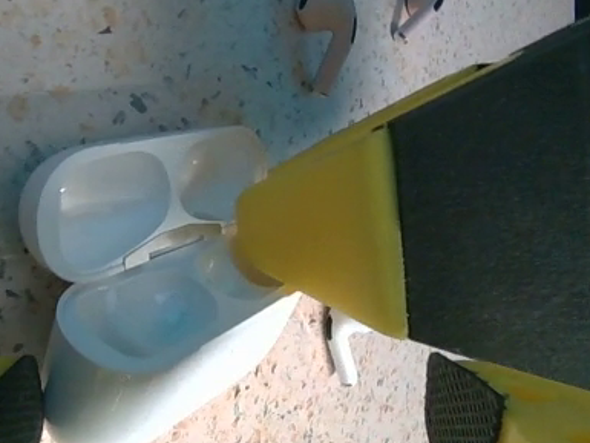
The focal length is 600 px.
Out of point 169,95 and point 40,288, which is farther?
point 169,95

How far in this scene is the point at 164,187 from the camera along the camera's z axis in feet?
0.365

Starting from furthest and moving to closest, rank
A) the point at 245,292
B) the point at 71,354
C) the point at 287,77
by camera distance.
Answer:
the point at 287,77
the point at 245,292
the point at 71,354

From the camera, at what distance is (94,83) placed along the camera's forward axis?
108 millimetres

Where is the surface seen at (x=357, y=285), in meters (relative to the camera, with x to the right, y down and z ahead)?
(0.010, 0.011, 0.105)

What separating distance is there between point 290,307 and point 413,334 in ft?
0.094

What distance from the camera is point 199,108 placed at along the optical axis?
134mm

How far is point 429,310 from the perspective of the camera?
0.103 meters

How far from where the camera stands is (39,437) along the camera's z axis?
0.309 ft

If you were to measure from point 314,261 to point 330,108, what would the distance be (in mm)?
88

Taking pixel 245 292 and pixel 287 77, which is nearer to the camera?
pixel 245 292

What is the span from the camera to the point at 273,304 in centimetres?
11.6

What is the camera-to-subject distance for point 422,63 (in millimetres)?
251

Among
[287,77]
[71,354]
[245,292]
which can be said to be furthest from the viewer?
[287,77]

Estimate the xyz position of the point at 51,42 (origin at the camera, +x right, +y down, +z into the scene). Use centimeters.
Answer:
(-4.3, -3.1, 9.9)

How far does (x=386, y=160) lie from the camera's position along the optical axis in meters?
0.099

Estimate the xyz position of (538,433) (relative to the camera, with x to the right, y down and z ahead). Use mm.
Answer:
(28, 24, 74)

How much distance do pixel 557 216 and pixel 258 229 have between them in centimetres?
5.2

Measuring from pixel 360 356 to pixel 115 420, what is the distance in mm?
141

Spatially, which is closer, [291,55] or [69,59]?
[69,59]

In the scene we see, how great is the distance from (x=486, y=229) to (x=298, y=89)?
0.283 feet

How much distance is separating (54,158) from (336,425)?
14.8cm

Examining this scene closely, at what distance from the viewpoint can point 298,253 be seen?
113 millimetres
